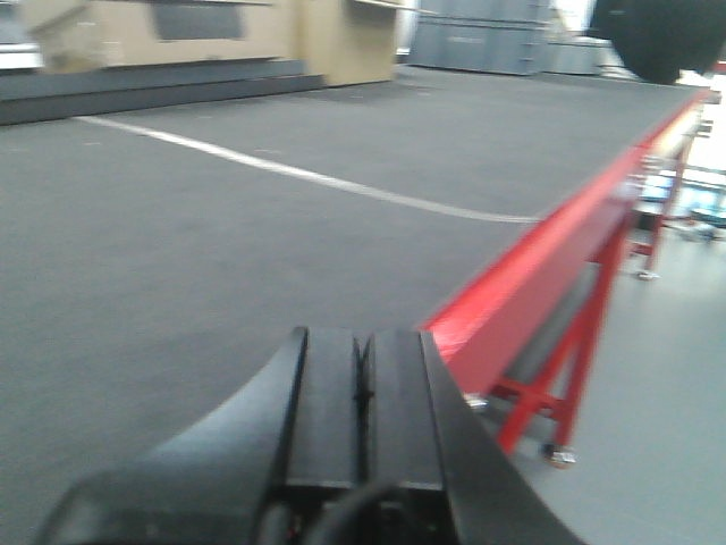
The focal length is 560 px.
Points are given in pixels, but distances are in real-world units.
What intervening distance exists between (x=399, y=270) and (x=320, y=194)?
0.567ft

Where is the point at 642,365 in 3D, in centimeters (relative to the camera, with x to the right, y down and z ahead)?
(120.2, 50.0, 232.2)

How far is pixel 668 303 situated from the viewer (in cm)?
287.1

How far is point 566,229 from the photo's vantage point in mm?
723

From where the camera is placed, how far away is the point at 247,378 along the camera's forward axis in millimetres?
370

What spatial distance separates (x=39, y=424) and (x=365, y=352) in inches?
10.35

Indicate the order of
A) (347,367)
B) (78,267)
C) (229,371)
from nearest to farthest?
(347,367) → (229,371) → (78,267)

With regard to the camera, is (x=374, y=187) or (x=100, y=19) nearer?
(x=374, y=187)

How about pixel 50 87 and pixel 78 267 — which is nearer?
pixel 78 267

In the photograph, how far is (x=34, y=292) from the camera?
0.432 m

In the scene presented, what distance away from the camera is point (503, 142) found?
0.919 m

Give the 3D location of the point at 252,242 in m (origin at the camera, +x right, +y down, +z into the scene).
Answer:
(-0.087, -0.002, 0.483)

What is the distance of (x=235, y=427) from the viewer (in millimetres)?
84

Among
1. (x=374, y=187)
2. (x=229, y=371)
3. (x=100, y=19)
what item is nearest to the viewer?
(x=229, y=371)

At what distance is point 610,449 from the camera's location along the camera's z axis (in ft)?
6.041

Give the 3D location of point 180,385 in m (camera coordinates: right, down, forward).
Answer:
(-0.103, 0.085, 0.336)

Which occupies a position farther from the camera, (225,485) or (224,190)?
(224,190)

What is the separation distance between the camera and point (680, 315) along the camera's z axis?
9.018 ft

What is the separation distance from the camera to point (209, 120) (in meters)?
0.933

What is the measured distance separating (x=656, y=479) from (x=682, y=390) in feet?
1.916

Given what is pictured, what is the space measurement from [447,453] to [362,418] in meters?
0.016

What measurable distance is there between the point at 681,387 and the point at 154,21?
2.219m
